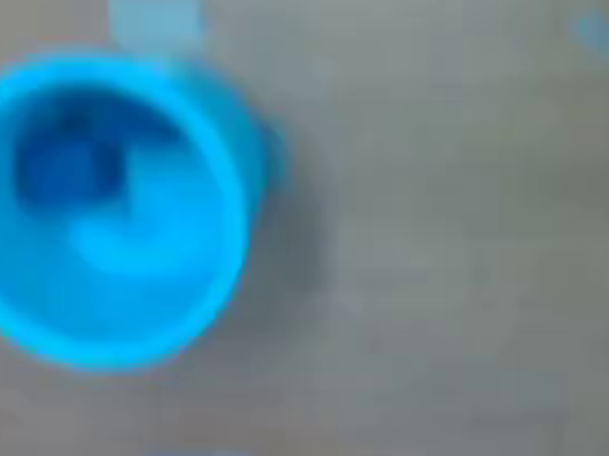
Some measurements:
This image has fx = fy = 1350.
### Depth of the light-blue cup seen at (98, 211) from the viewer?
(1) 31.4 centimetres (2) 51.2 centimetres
(2) 51.2 centimetres

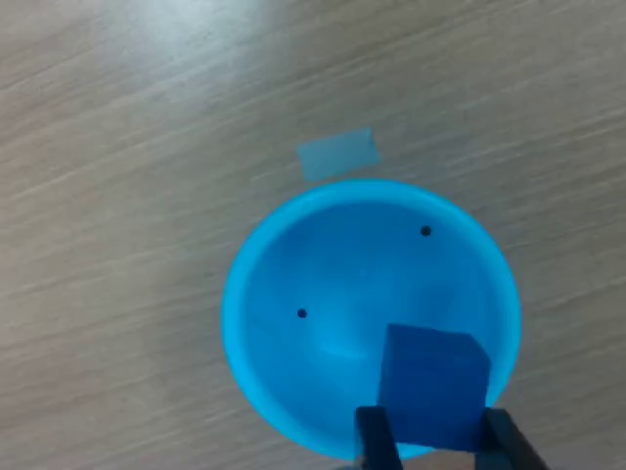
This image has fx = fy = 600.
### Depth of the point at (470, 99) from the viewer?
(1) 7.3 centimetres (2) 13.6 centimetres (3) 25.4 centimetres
(3) 25.4 centimetres

